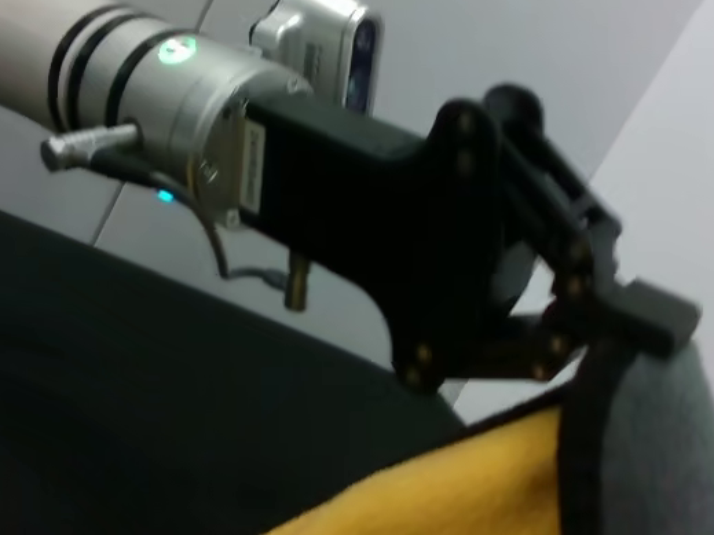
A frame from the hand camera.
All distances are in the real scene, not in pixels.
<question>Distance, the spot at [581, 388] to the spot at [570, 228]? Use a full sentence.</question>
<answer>A straight line from the spot at [581, 388] to the spot at [570, 228] would be 38mm long.</answer>
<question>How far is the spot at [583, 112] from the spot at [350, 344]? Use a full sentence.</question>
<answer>distance from the spot at [583, 112] to the spot at [350, 344] is roughly 299mm</answer>
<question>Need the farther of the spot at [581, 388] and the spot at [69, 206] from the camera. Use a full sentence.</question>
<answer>Between the spot at [581, 388] and the spot at [69, 206], the one lying at greater depth is the spot at [69, 206].</answer>
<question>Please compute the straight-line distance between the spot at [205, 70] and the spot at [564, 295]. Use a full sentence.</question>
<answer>Going straight from the spot at [205, 70] to the spot at [564, 295] covers 126mm.</answer>
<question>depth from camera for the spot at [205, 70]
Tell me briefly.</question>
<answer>The spot at [205, 70] is at a depth of 249mm.</answer>
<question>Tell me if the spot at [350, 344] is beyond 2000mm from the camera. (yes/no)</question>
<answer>no</answer>
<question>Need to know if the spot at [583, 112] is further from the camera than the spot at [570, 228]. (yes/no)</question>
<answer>yes</answer>
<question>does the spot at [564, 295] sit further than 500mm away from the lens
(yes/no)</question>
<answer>no</answer>
